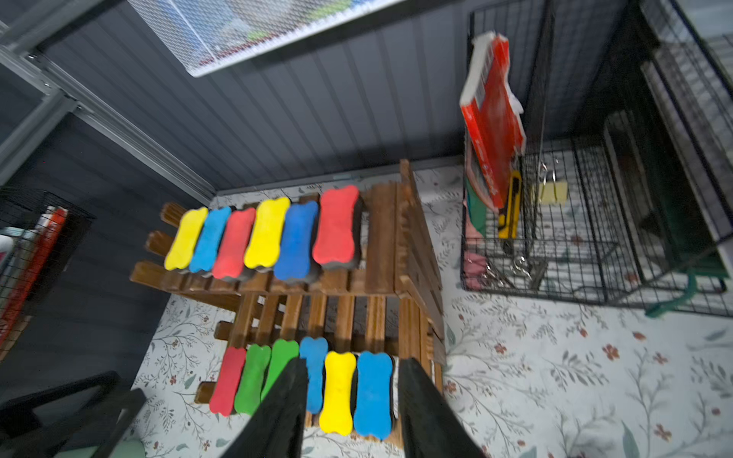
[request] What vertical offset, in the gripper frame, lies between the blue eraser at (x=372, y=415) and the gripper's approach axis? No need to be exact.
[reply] 189 millimeters down.
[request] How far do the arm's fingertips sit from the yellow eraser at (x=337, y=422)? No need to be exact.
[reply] Approximately 224 millimeters.
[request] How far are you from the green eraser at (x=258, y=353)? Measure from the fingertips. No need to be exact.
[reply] Approximately 287 millimeters.
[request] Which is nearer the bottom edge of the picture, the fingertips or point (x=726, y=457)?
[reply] Point (x=726, y=457).
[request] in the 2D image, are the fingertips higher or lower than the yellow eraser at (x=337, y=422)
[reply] Higher.
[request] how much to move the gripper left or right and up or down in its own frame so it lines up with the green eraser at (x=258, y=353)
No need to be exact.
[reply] 126 millimeters left, 200 millimeters down.
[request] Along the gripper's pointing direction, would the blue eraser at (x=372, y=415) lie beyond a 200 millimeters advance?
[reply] No.
